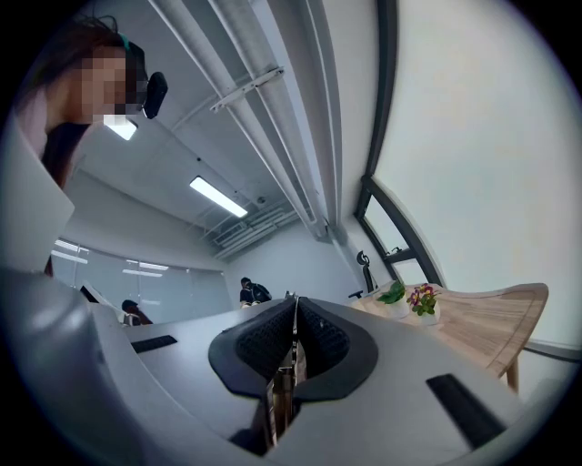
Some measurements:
### Estimate the distance that separates the spot at (280, 214) and the spot at (393, 179). Answer in m. Round it.
2.6 meters

### The spot at (393, 179) or the spot at (367, 281), which one's closer?
the spot at (393, 179)

### Which is closest to the camera between the spot at (280, 214) and the spot at (290, 175)?
the spot at (290, 175)

### Which is nearer to the camera, would you say: the spot at (218, 171) or the spot at (413, 265)?
the spot at (413, 265)

